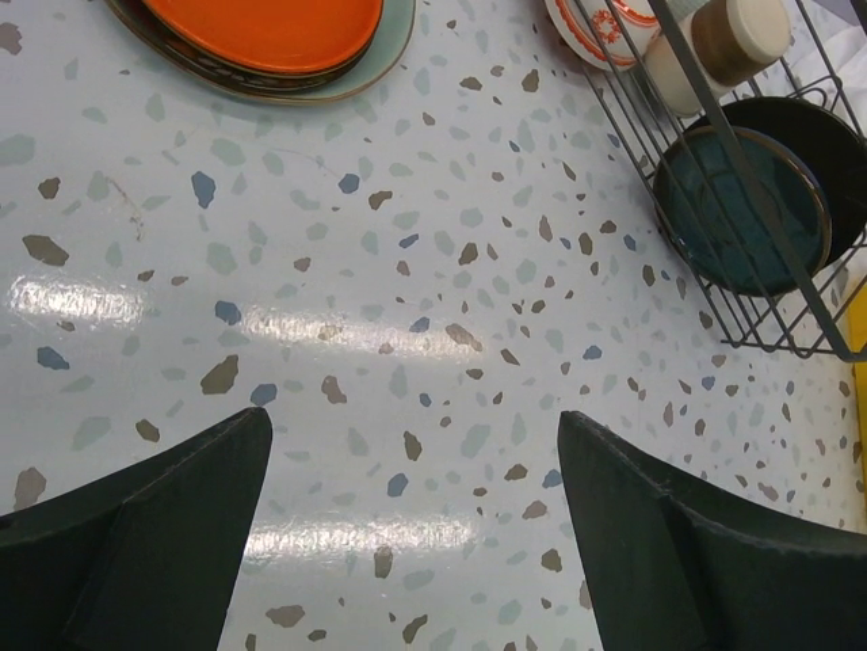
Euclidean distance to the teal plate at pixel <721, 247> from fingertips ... 14.1 inches
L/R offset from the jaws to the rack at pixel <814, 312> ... Right 10.5 inches
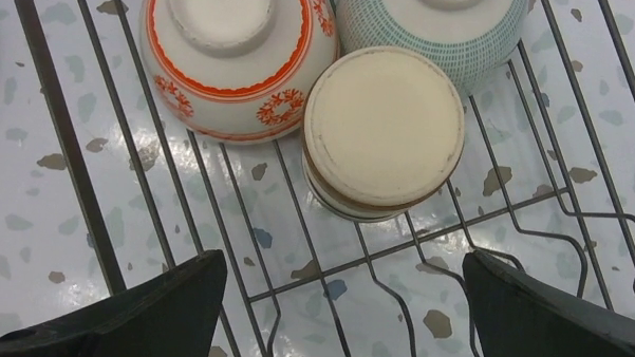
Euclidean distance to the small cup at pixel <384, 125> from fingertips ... 2.2 inches
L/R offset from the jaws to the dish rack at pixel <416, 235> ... Right 1.9 inches
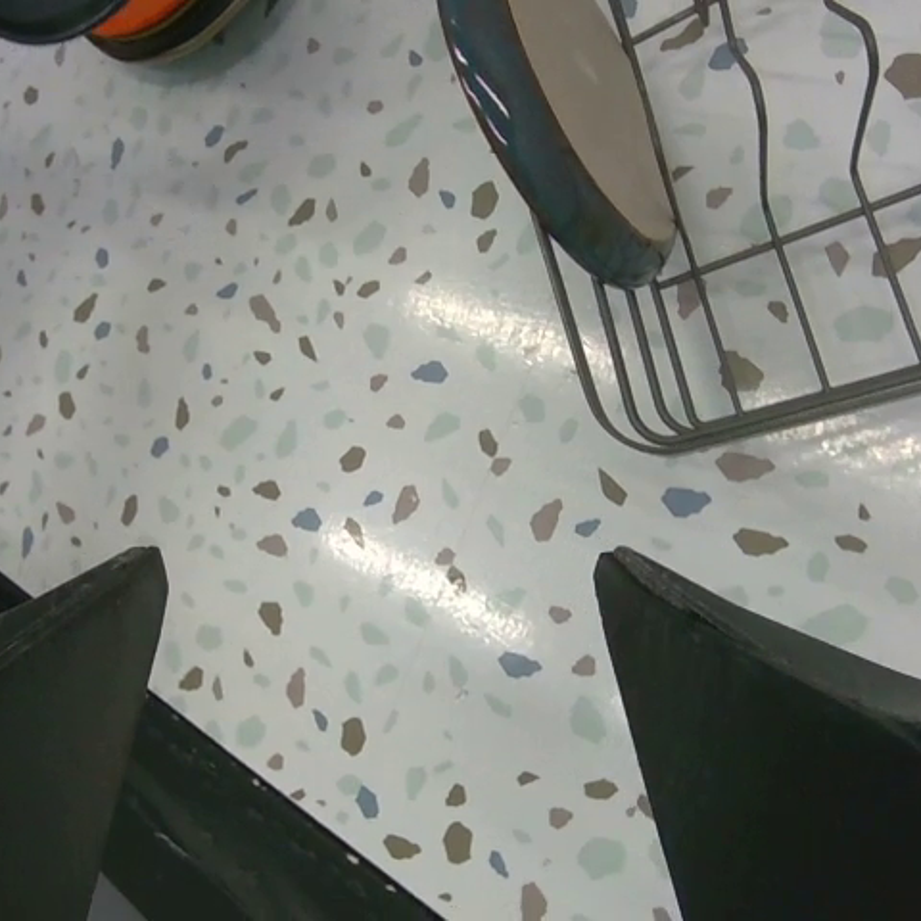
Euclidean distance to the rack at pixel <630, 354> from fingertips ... 8.7 inches
